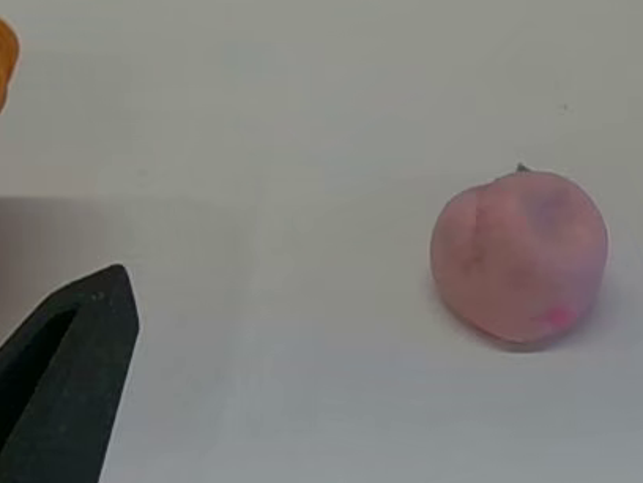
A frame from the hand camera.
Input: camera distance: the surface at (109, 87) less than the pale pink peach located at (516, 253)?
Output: No
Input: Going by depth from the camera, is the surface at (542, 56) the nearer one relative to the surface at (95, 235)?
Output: No
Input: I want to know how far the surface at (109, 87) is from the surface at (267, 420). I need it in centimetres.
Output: 25.5
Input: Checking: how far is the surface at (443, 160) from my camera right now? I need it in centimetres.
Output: 48.2
